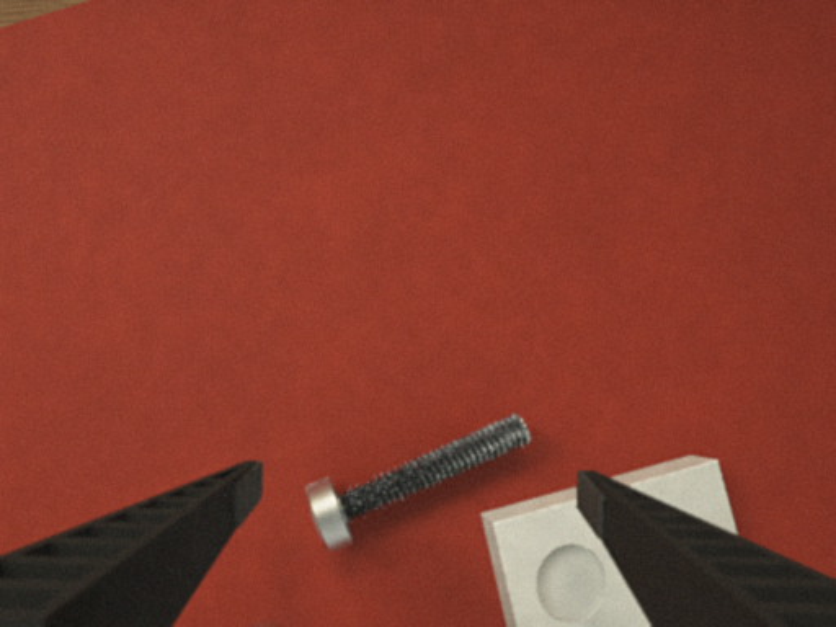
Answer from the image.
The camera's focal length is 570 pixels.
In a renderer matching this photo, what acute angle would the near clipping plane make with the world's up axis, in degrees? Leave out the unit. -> 78
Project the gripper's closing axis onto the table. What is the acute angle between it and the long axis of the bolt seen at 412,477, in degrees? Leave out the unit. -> 24
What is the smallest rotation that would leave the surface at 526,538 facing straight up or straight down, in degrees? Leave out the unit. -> 0
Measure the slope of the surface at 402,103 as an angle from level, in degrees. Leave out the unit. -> 0
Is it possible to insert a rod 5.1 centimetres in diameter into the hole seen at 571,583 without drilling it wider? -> No
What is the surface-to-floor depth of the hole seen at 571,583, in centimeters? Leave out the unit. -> 0.5
